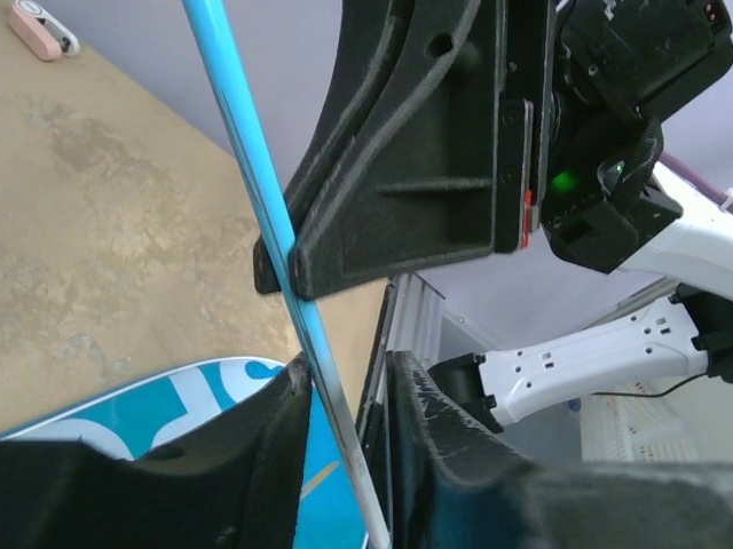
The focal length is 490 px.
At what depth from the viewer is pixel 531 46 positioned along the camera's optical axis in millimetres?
162

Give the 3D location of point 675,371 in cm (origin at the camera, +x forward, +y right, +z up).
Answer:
(41.0, 26.6, -8.3)

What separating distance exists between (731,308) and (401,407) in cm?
40.6

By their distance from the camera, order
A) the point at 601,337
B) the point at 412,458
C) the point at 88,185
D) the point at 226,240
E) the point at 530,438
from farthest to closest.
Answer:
the point at 530,438
the point at 226,240
the point at 88,185
the point at 601,337
the point at 412,458

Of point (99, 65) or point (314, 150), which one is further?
point (99, 65)

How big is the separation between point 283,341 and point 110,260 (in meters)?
0.193

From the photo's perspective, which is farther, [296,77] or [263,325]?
[296,77]

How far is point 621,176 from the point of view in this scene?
0.244m

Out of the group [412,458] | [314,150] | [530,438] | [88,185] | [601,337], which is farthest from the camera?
[530,438]

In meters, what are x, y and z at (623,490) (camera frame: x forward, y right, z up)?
(0.032, 0.017, -0.015)

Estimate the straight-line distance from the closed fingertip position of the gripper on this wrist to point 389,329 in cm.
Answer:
54.4

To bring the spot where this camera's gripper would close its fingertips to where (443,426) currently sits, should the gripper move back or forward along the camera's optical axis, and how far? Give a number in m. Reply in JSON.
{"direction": "back", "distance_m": 0.055}

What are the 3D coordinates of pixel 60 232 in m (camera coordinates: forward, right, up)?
(0.457, -0.279, 0.038)

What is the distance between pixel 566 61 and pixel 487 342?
66.2 cm

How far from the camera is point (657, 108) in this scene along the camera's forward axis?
22.5cm

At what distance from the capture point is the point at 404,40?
0.484ft

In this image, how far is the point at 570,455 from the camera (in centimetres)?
79.3

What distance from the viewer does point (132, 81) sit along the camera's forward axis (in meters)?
0.628

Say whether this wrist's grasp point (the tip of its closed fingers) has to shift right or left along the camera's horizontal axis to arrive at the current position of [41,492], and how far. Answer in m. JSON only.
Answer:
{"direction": "left", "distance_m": 0.019}

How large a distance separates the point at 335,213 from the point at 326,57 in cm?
55.4

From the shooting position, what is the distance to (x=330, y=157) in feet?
0.424

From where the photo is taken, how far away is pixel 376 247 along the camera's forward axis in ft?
0.431

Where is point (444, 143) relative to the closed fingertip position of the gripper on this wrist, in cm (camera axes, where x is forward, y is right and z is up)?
(0.7, 2.7, 6.8)

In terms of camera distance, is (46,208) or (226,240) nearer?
(46,208)

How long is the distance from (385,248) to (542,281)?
68.2 centimetres

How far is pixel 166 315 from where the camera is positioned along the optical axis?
481 millimetres

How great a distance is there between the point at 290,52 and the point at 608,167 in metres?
0.485
